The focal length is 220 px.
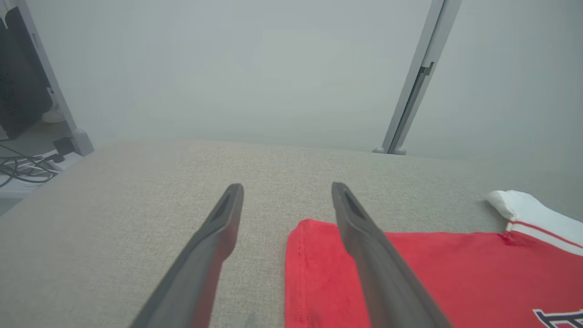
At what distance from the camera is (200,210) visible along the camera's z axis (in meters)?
0.260

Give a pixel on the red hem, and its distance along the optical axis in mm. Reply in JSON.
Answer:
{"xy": [294, 279], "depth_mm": 196}

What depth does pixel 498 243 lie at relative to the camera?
0.797ft

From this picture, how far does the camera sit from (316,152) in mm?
403

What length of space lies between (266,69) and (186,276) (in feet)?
1.934

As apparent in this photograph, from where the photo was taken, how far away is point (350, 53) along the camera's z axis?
571mm

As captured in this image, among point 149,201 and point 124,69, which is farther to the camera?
point 124,69

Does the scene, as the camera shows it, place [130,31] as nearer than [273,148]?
No

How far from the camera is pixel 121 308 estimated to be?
6.77 inches

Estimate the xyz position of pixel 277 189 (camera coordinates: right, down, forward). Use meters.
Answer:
(-0.018, 0.041, 0.301)

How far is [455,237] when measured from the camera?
0.804 ft

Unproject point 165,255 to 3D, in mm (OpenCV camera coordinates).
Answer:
(-119, 92, 211)

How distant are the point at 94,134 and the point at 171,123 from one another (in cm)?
25.8

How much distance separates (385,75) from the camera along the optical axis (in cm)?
60.5

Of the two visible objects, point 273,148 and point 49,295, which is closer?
point 49,295

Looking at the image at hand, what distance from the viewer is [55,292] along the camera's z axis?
0.177 metres

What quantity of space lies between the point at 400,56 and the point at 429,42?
7.8 cm

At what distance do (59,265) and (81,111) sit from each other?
63.1 cm
